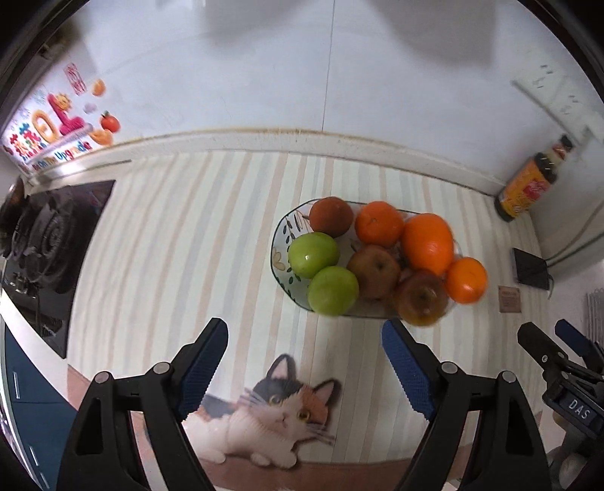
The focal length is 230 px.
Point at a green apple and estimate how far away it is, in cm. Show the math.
Pixel: (334, 287)
Opposite edges: (318, 313), (347, 269)
Apparent span = √((347 - 318)² + (313 - 269)²) = 53 px
Physical span ≈ 5.3 cm
Distance from the camera = focal length · physical span / apparent span = 230 · 5.3 / 53 = 23.0 cm
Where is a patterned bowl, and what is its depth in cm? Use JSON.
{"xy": [294, 224], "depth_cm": 30.8}
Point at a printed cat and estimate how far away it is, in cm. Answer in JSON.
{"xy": [282, 413], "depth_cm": 23.7}
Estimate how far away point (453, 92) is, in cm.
21.3
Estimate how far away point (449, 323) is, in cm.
27.8
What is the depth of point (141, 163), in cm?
38.1
